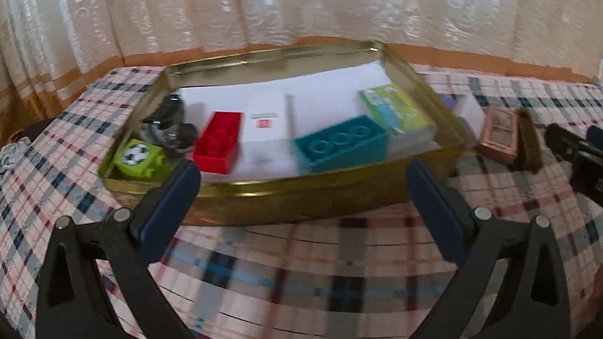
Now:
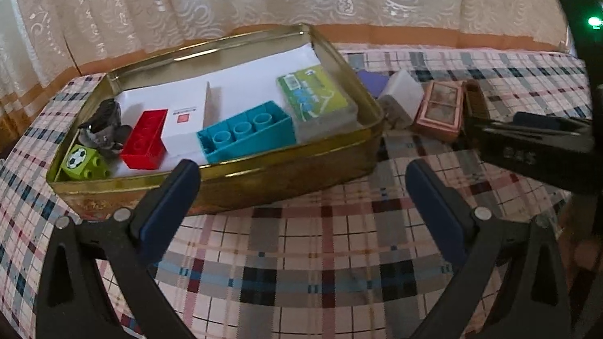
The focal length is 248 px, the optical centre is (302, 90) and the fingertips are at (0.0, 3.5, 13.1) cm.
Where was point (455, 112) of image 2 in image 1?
[512, 136]
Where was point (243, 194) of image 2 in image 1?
[333, 204]
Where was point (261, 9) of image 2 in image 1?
[330, 22]
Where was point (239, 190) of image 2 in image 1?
[330, 200]
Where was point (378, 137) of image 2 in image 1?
[460, 155]
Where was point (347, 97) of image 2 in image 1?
[427, 116]
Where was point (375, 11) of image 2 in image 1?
[437, 34]
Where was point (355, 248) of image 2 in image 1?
[436, 256]
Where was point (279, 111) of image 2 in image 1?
[375, 126]
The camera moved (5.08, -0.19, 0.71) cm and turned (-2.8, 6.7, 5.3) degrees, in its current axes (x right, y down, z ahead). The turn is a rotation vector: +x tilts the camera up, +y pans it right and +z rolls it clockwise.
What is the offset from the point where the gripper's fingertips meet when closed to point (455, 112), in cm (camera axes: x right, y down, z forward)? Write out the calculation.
Match in image 1: (512, 136)
Lens distortion: too large to triangulate
Depth by eye: about 20.0 cm
Right of the camera: about 14.4 cm
Down from the camera: about 2.0 cm
Offset = (right, down, depth) - fingertips = (14.4, 2.0, 20.0) - (0.0, 3.5, 13.1) = (14.4, -1.5, 6.9) cm
Would closing now pinch that exact spot? no
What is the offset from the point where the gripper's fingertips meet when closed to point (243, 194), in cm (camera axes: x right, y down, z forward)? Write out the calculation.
Match in image 1: (333, 204)
Lens distortion: too large to triangulate
Depth by eye: about 15.3 cm
Right of the camera: about -3.9 cm
Down from the camera: about 7.0 cm
Offset = (right, down, depth) - fingertips = (-3.9, 7.0, 15.3) - (0.0, 3.5, 13.1) = (-3.9, 3.5, 2.2) cm
Would closing now pinch that exact spot? no
